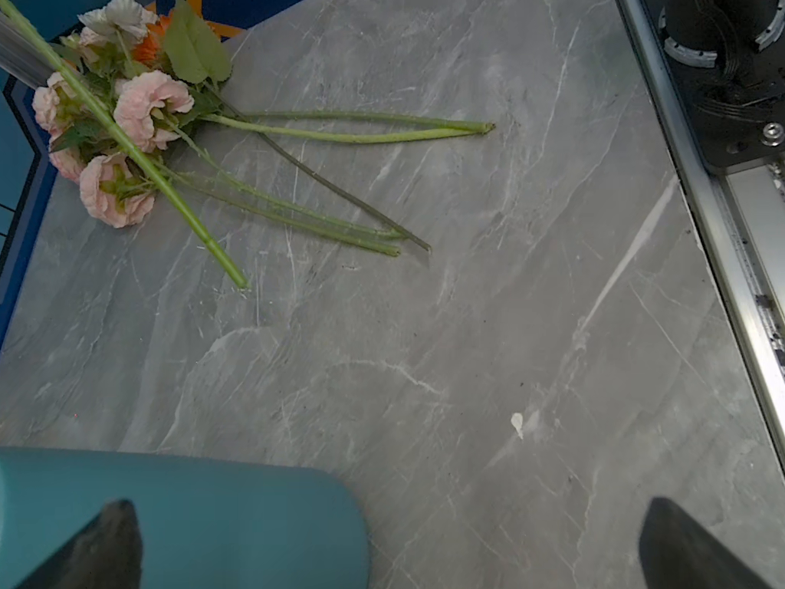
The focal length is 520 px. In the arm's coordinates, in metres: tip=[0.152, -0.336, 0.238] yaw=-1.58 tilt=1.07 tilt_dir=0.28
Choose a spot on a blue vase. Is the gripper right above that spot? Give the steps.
Blue vase: at (254, 584)
Going straight down, the gripper lands at: (587, 547)
Gap right in the image ~ -0.129 m
Gap up in the image ~ -0.012 m
Image right, in the arm's axes = (cos(yaw), sin(yaw)) = (cos(-1.58), sin(-1.58)) = (-0.009, -1.000)
Image up, in the arm's axes = (-sin(yaw), cos(yaw)) = (1.000, -0.009)
Move = gap right * image right + gap up * image up = -0.129 * (-0.009, -1.000) + (-0.012) * (1.000, -0.009) = (-0.011, 0.129) m
Target = tip + move = (0.152, -0.336) + (-0.011, 0.129) = (0.141, -0.207) m
Distance to move = sqrt((-0.011)**2 + 0.129**2) = 0.129 m
Lined up (within 0.02 m)? 0.129 >= 0.02, so no
